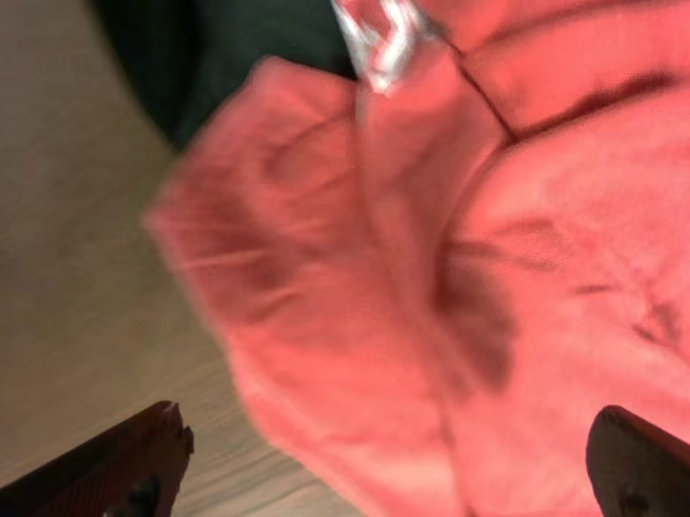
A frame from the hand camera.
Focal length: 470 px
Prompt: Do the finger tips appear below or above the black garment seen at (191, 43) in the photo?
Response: below

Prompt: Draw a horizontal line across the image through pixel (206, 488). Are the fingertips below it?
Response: no

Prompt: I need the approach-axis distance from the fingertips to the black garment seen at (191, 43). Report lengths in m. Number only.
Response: 0.128

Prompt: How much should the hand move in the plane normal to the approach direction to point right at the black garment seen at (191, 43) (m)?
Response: left by 0.078 / up by 0.072

